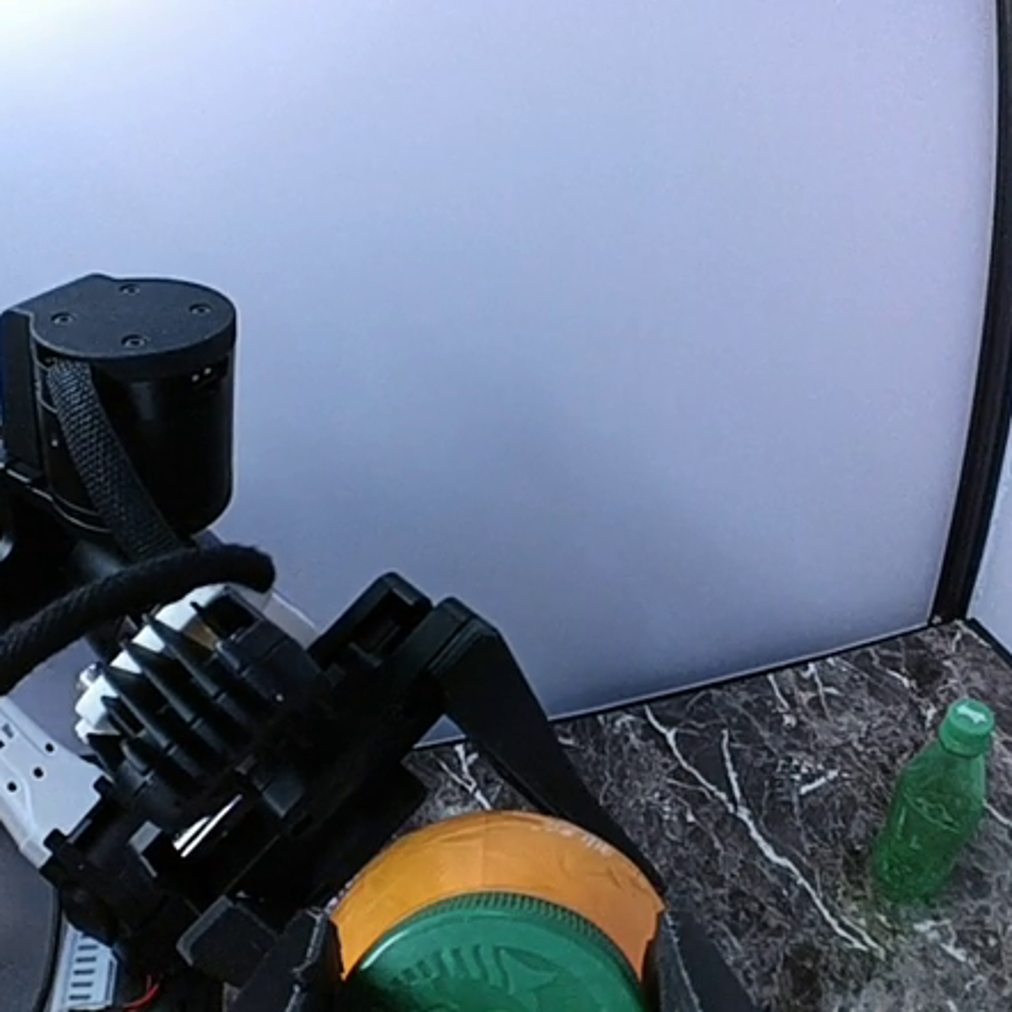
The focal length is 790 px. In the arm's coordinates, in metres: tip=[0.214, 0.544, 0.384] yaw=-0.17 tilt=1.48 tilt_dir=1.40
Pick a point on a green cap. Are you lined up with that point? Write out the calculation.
Green cap: at (495, 994)
Where the gripper would land, going straight down: (494, 949)
Gap right in the image ≈ 0.001 m
Gap up in the image ≈ -0.011 m
Image right, in the arm's axes = (cos(yaw), sin(yaw)) = (cos(-0.17), sin(-0.17)) = (0.986, -0.169)
Image up, in the arm's axes = (-sin(yaw), cos(yaw)) = (0.169, 0.986)
Move = gap right * image right + gap up * image up = 0.001 * (0.986, -0.169) + (-0.011) * (0.169, 0.986) = (-0.001, -0.011) m
Target = tip + move = (0.214, 0.544) + (-0.001, -0.011) = (0.213, 0.533) m
Distance to move = sqrt((-0.001)^2 + (-0.011)^2) = 0.011 m
Lined up (within 0.02 m)? 0.011 < 0.02, so yes
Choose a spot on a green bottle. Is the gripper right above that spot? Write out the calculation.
Green bottle: at (937, 807)
Where the gripper would land, going straight down: (494, 949)
Gap right in the image ≈ 0.244 m
Gap up in the image ≈ 0.212 m
Image right, in the arm's axes = (cos(yaw), sin(yaw)) = (cos(-0.17), sin(-0.17)) = (0.986, -0.169)
Image up, in the arm's axes = (-sin(yaw), cos(yaw)) = (0.169, 0.986)
Move = gap right * image right + gap up * image up = 0.244 * (0.986, -0.169) + 0.212 * (0.169, 0.986) = (0.276, 0.168) m
Target = tip + move = (0.214, 0.544) + (0.276, 0.168) = (0.490, 0.712) m
Distance to move = sqrt(0.276^2 + 0.168^2) = 0.323 m
Lined up (within 0.02 m)? 0.323 >= 0.02, so no
